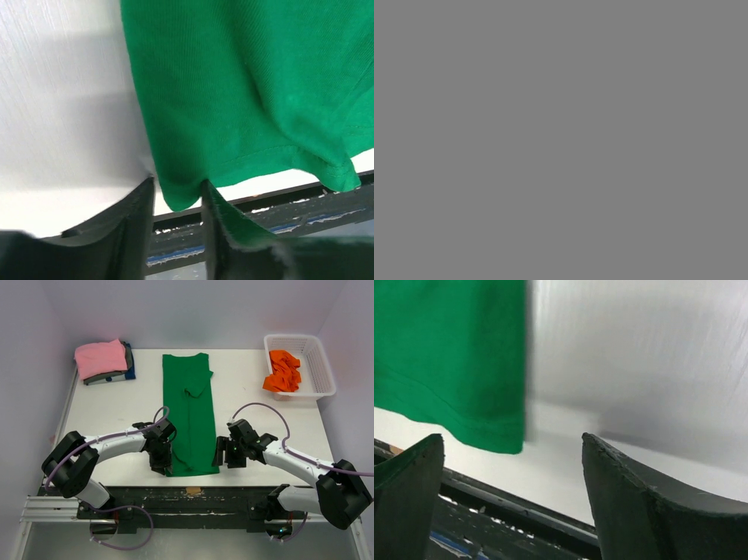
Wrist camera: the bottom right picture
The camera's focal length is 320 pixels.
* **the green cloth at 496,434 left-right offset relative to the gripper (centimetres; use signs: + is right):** -0.8
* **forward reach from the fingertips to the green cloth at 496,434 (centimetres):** 1.9
